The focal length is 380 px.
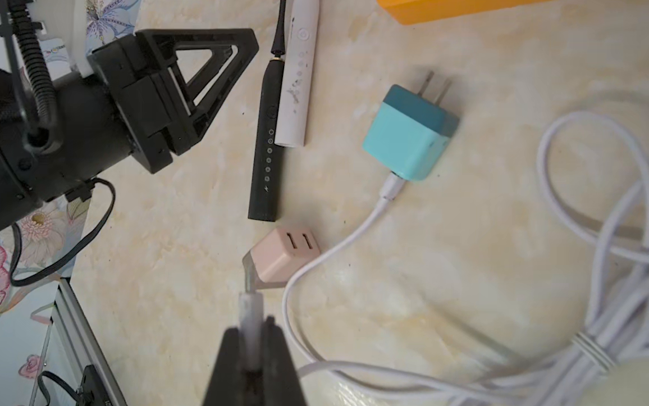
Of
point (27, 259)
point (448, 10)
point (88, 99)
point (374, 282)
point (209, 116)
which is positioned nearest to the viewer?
point (88, 99)

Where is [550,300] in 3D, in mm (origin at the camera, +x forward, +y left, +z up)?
(220, -107, -42)

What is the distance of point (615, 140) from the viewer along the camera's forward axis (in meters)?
0.205

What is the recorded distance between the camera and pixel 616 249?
0.674 ft

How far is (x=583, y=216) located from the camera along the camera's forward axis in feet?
0.696

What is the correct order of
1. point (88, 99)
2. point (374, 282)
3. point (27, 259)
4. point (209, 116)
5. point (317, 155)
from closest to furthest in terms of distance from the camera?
point (88, 99), point (209, 116), point (374, 282), point (317, 155), point (27, 259)

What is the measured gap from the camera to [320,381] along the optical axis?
298mm

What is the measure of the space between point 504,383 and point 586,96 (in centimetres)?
14.2

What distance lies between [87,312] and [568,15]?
2.186ft

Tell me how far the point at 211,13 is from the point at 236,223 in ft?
0.793

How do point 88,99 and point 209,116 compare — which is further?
point 209,116

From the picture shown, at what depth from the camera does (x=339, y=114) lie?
0.297 m

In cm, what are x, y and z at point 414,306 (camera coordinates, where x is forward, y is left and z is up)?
(26.0, -5.2, -5.7)

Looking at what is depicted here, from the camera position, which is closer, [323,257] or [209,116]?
[209,116]

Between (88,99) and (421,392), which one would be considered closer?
(88,99)

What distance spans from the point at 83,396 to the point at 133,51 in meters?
0.524

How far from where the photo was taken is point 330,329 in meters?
0.295

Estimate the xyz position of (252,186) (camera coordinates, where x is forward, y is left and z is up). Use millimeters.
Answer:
(321, 64, 14)

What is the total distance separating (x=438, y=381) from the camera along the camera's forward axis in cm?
24.9

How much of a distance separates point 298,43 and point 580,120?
19.3cm

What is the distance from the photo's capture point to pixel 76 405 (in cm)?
52.3

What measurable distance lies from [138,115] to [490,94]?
199mm

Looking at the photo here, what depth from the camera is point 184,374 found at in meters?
0.400
